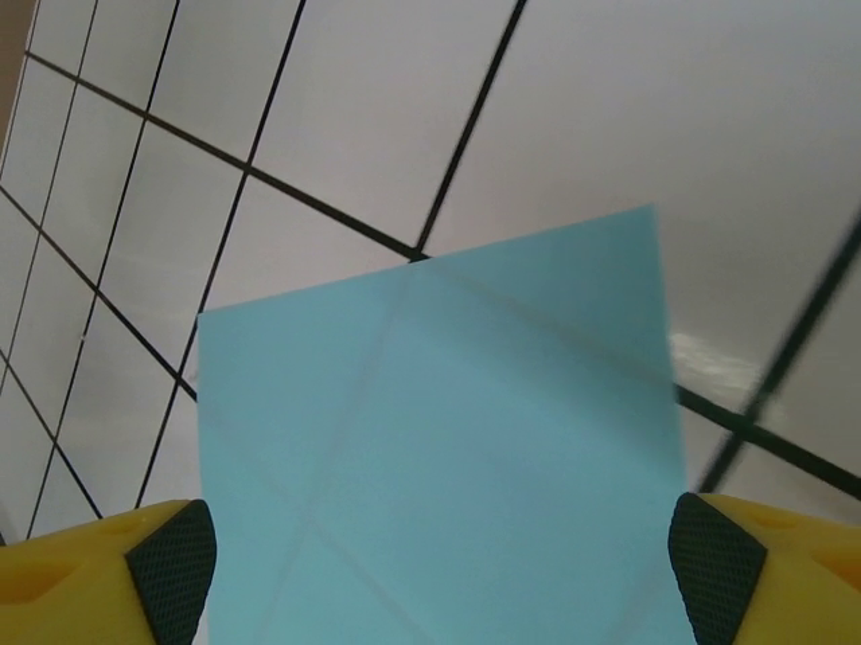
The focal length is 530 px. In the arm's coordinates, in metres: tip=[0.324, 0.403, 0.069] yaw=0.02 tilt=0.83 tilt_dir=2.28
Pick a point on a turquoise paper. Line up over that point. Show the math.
Turquoise paper: pixel (440, 444)
Where the gripper would land: (560, 484)
Gap right in the picture ≈ -0.037 m
Gap up in the picture ≈ 0.010 m
Picture right, in the arm's axes = (cos(yaw), sin(yaw)) = (cos(0.02), sin(0.02)) = (1.000, 0.020)
Picture up, in the arm's axes = (-sin(yaw), cos(yaw)) = (-0.020, 1.000)
Move = gap right · picture right + gap up · picture up = -0.037 · (1.000, 0.020) + 0.010 · (-0.020, 1.000) = (-0.037, 0.009) m
Goal = tip + move = (0.324, 0.403) + (-0.037, 0.009) = (0.287, 0.412) m
Distance to move = √((-0.037)² + 0.009²) = 0.038 m
Lined up already (within 0.02 m)? 0.038 ≥ 0.02, so no
